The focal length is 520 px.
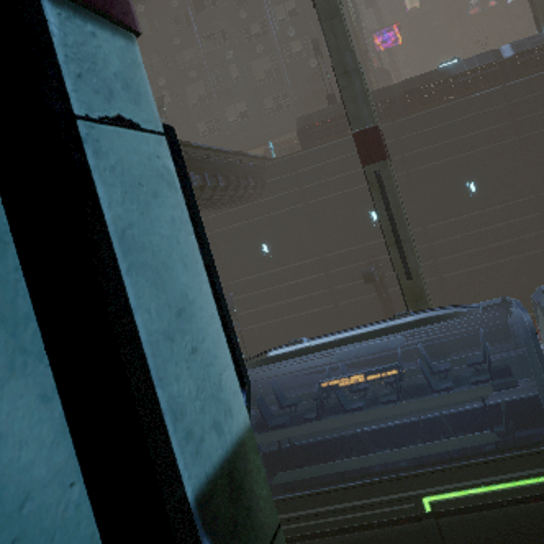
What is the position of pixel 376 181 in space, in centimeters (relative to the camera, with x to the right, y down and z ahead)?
(322, -284, 1550)

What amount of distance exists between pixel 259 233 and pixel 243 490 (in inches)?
1124

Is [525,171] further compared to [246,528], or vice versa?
[525,171]

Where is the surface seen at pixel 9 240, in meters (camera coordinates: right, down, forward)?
(-0.73, -0.10, 1.56)

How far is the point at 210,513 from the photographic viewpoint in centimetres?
219

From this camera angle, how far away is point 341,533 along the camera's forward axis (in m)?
12.6

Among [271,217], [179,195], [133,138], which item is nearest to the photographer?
[133,138]

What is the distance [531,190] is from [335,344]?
18830 mm

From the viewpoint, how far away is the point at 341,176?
28670 mm

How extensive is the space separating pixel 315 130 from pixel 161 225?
28096 millimetres

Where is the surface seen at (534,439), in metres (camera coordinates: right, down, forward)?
(6.44, 3.99, 12.73)

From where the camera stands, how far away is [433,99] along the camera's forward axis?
27176mm

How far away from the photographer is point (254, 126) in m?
39.7

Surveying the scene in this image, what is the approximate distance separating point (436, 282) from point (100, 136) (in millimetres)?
27797

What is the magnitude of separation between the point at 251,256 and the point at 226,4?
22.2 m

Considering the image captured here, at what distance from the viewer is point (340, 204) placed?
28.9 m

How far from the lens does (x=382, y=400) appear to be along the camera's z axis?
40.6ft

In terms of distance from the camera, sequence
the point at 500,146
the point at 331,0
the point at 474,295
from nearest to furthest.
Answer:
the point at 331,0 → the point at 500,146 → the point at 474,295

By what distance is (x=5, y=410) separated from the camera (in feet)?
4.71

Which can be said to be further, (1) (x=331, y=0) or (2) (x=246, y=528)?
(1) (x=331, y=0)

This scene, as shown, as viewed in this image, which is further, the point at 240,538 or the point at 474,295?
the point at 474,295

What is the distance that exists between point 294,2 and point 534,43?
19127 millimetres

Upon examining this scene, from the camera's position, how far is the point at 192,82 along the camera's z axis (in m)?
42.2
